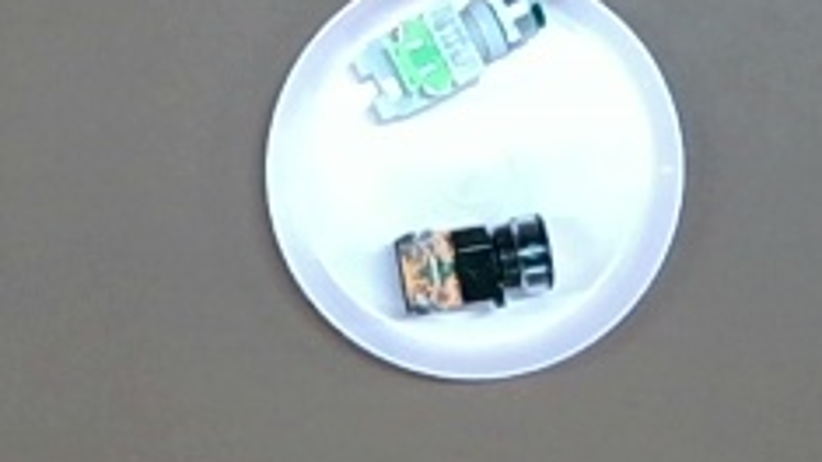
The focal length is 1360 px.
Q1. What would you say the width of the white plate located at x=568, y=134 is?
A: 9.0 centimetres B: 18.3 centimetres
A1. B: 18.3 centimetres

Q2. Find the distance between the white plate located at x=568, y=134 and the camera.
A: 197.3 centimetres B: 33.9 centimetres C: 109.7 centimetres D: 61.0 centimetres
A2. D: 61.0 centimetres

